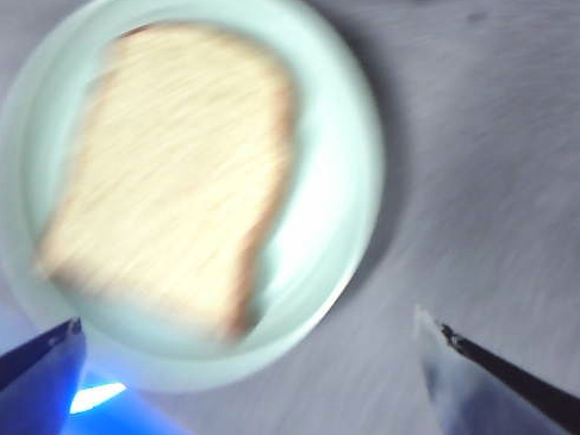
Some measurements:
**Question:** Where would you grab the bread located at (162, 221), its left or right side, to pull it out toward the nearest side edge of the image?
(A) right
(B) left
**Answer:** B

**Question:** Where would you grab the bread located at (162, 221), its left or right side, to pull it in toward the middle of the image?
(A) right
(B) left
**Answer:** A

